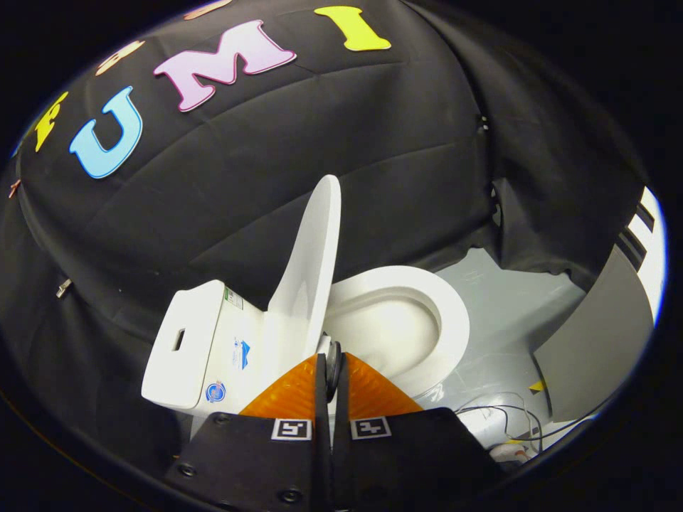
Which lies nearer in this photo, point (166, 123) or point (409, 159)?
point (166, 123)

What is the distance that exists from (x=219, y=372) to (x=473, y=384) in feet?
2.516

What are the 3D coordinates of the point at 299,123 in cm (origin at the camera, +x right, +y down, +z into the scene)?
(-10.9, -42.6, 54.4)

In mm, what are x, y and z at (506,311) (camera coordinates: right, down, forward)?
(689, 250, 763)

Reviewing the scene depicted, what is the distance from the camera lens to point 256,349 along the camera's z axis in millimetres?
481

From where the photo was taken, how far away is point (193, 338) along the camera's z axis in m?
0.373

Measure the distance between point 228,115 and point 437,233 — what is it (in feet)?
2.893

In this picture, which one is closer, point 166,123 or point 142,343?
point 166,123

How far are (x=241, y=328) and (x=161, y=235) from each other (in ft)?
1.543

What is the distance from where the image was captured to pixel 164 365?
31.7 cm

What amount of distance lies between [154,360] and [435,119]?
1102 mm

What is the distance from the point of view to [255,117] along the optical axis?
0.499 meters

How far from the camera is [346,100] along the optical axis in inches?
20.75

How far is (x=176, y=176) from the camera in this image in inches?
20.54

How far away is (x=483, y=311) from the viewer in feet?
2.639

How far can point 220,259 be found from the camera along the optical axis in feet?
2.342

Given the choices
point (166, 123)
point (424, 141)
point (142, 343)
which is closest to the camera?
point (166, 123)

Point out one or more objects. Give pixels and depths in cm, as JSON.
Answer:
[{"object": "tank", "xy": [192, 341], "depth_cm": 36.7}]
